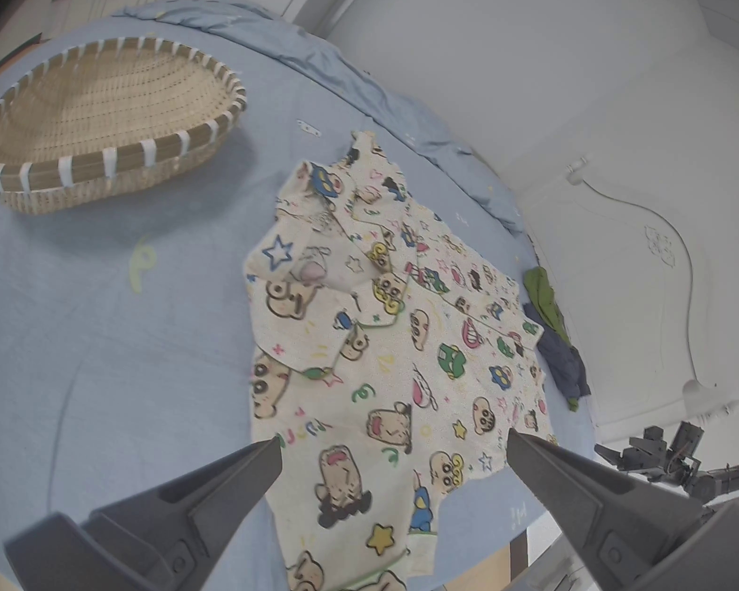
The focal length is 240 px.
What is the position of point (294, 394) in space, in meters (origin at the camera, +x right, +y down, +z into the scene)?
(-0.057, 0.072, 0.169)

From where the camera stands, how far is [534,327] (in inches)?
18.47

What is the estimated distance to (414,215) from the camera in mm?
417

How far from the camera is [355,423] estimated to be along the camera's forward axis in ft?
0.61

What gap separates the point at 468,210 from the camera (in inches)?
26.66

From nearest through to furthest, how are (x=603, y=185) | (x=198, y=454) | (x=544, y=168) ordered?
(x=198, y=454) → (x=603, y=185) → (x=544, y=168)

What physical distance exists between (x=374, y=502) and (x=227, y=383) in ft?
0.47

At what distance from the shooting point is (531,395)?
15.28 inches

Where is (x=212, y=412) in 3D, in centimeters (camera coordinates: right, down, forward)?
(-10.6, 7.4, 13.7)

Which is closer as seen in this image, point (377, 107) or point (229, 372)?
point (229, 372)

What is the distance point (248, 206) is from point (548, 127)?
208.2cm

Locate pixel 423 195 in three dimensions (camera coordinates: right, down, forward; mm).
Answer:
(114, -221, 514)

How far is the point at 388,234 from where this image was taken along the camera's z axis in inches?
12.65

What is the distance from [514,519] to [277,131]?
657 mm

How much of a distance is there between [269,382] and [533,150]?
2.13 meters

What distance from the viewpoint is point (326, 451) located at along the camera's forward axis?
0.16 meters

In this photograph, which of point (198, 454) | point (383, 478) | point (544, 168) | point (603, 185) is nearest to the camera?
point (198, 454)

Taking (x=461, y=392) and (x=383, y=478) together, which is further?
(x=461, y=392)

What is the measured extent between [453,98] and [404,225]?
1579 mm

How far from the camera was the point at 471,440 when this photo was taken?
24.7 centimetres

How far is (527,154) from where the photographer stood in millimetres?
1480

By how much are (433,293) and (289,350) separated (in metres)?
0.21

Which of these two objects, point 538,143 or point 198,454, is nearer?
point 198,454
